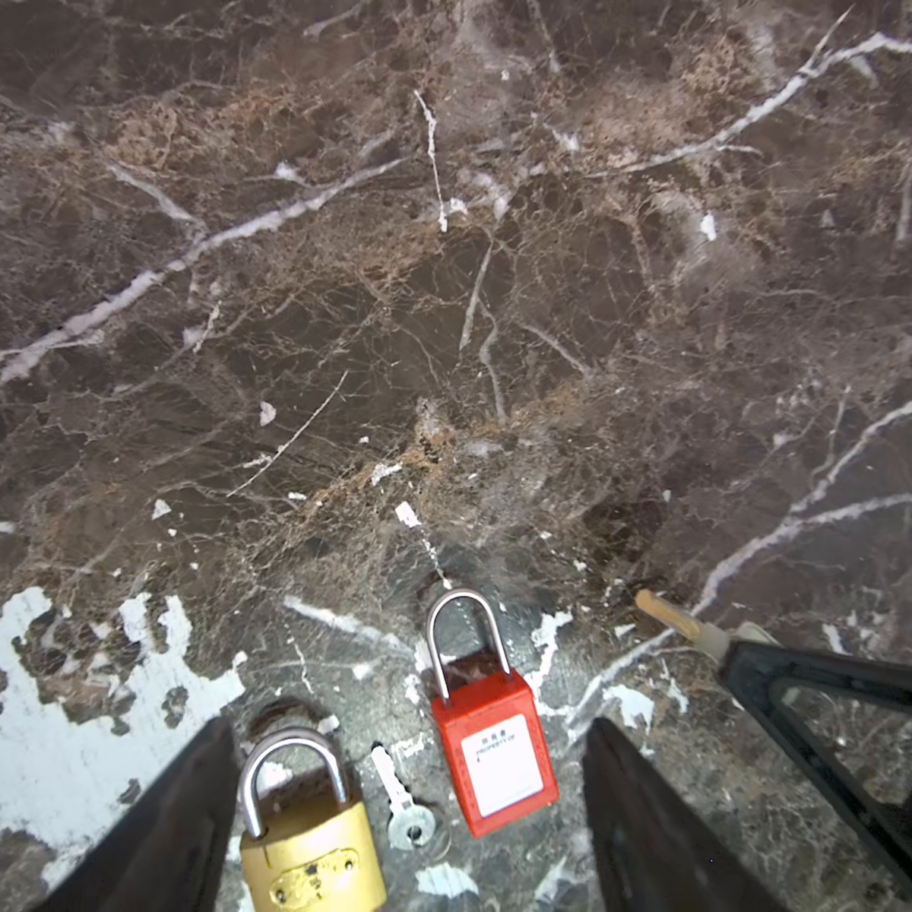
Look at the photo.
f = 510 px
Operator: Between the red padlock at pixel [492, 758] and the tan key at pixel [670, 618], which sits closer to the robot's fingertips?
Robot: the red padlock
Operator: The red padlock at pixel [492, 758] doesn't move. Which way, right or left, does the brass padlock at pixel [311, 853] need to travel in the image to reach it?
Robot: right
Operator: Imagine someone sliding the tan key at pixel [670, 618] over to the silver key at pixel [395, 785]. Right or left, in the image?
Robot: left
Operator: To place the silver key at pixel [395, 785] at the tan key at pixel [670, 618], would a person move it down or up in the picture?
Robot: up
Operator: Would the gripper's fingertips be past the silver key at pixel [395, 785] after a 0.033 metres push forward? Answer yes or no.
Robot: no
